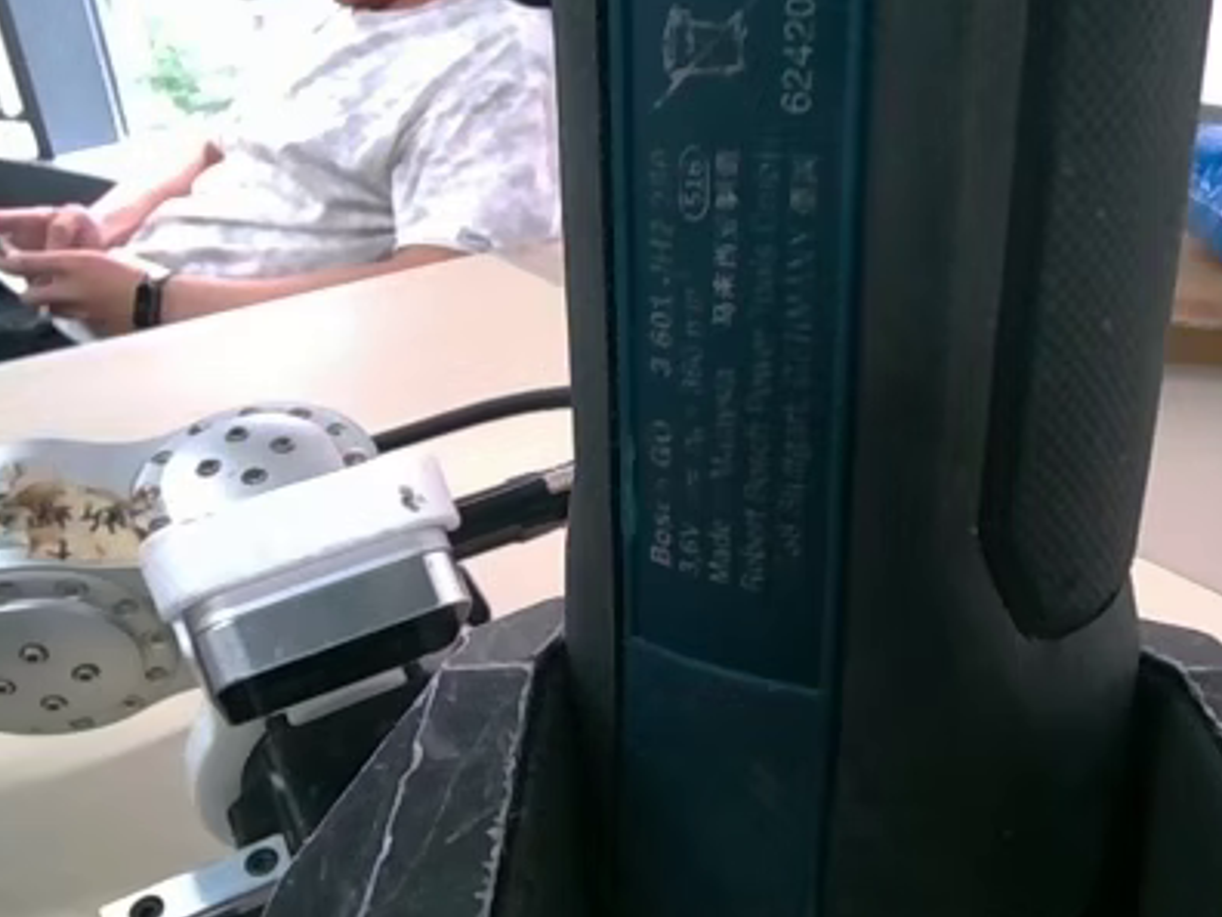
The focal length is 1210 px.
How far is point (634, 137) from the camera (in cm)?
6.2
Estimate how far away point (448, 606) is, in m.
0.194
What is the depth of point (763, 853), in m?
0.071
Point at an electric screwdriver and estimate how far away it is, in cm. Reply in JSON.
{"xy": [884, 109], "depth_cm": 5.8}
